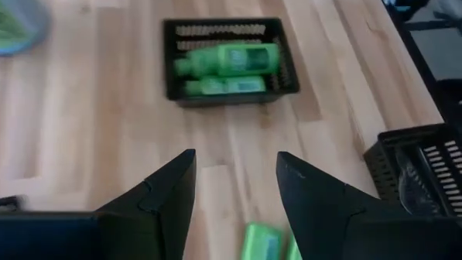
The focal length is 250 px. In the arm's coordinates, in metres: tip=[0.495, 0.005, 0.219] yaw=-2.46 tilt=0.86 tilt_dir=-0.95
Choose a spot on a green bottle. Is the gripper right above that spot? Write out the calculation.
Green bottle: pixel (227, 59)
Going straight down, the gripper lands at: (214, 225)
Offset right in the picture ≈ 0.011 m
Offset up in the picture ≈ 0.187 m
Picture right, in the arm's axes = (cos(yaw), sin(yaw)) = (cos(-2.46), sin(-2.46)) = (-0.777, -0.630)
Picture up, in the arm's axes = (-sin(yaw), cos(yaw)) = (0.630, -0.777)
Move = offset right · picture right + offset up · picture up = 0.011 · (-0.777, -0.630) + 0.187 · (0.630, -0.777) = (0.109, -0.152) m
New position = tip + move = (0.495, 0.005) + (0.109, -0.152) = (0.604, -0.147) m
Distance to move = √(0.109² + (-0.152)²) = 0.187 m
Lined up (within 0.02 m)? 0.187 ≥ 0.02, so no
